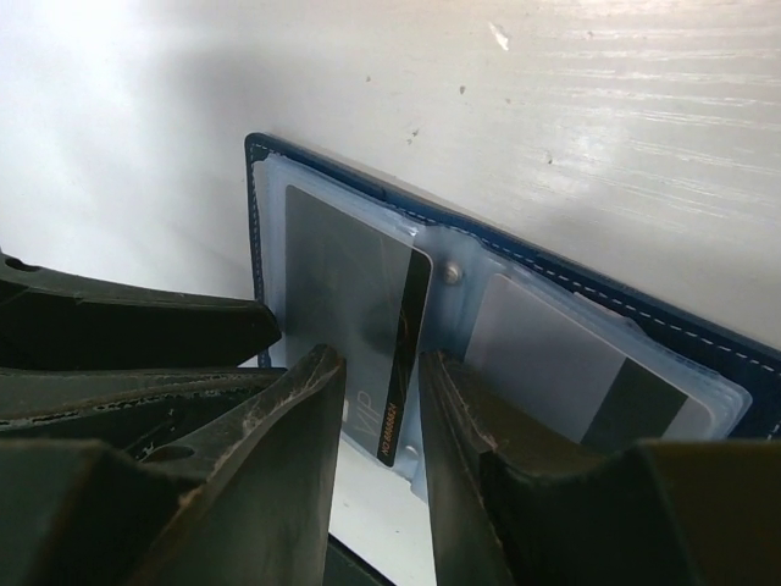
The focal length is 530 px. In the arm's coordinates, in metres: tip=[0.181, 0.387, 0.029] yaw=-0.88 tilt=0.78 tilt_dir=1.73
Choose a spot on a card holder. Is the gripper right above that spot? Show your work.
Card holder: pixel (518, 310)
Where the gripper would land: (400, 342)
Offset right in the image ≈ 0.035 m
Offset up in the image ≈ 0.023 m
Image right, in the arm's axes = (cos(yaw), sin(yaw)) = (cos(-0.88), sin(-0.88)) = (0.637, -0.771)
Image up, in the arm's axes = (-sin(yaw), cos(yaw)) = (0.771, 0.637)
Move = offset right * image right + offset up * image up = 0.035 * (0.637, -0.771) + 0.023 * (0.771, 0.637) = (0.040, -0.012) m
Target = tip + move = (0.181, 0.387) + (0.040, -0.012) = (0.221, 0.375) m
Distance to move = sqrt(0.040^2 + (-0.012)^2) = 0.042 m
Lined up (within 0.02 m)? 0.042 >= 0.02, so no
